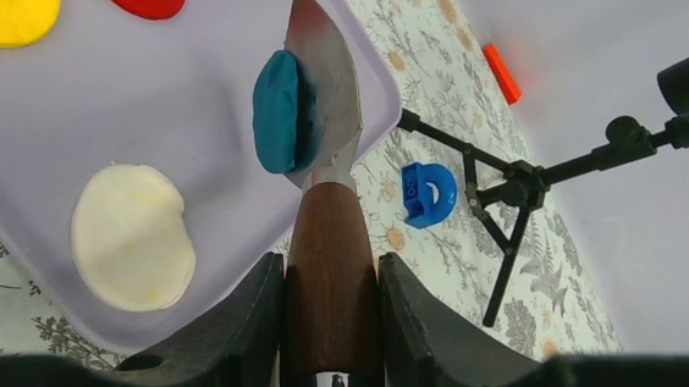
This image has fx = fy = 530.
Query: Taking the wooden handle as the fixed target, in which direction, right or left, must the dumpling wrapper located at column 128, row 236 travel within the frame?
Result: right
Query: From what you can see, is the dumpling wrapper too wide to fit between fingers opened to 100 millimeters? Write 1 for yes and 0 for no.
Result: 0
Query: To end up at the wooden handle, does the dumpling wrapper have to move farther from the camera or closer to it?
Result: closer
